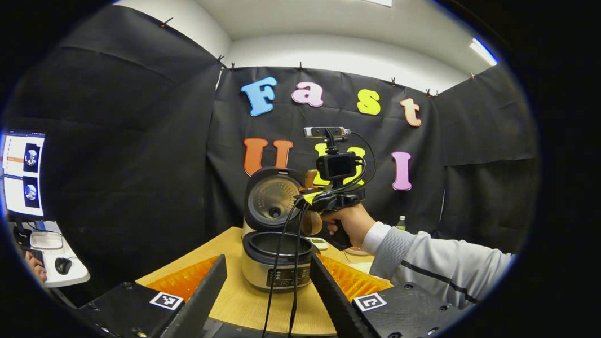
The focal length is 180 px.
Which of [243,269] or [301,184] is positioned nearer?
[243,269]

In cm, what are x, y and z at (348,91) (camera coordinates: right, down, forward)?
(38.1, -66.3, 121.8)

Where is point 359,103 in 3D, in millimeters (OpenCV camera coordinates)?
(449, -546, 1198)

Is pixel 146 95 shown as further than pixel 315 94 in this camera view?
No

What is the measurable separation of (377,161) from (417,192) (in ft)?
1.241

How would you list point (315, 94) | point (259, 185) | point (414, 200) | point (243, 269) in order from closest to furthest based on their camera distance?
1. point (243, 269)
2. point (259, 185)
3. point (414, 200)
4. point (315, 94)

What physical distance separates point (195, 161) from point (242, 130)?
39.3 cm

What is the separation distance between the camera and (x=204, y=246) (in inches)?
24.59

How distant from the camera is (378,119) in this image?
1171 mm

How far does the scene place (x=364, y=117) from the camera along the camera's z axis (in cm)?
118.0

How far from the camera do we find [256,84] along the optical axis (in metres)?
1.182

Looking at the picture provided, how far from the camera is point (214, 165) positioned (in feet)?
3.468

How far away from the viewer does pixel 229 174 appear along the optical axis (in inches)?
42.02

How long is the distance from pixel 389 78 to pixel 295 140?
42.15 inches

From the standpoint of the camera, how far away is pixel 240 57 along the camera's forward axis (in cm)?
148.6

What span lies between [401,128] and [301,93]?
2.512ft

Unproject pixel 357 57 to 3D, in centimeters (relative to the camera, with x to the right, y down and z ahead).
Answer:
(62.7, -129.0, 144.2)

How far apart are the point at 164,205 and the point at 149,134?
0.451 meters

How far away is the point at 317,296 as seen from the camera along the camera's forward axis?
39.8cm

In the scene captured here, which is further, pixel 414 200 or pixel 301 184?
pixel 414 200

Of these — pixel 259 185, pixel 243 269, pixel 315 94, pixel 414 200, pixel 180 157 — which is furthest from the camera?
pixel 315 94

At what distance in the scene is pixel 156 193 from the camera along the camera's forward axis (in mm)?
713

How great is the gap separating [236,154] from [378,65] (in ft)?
5.360
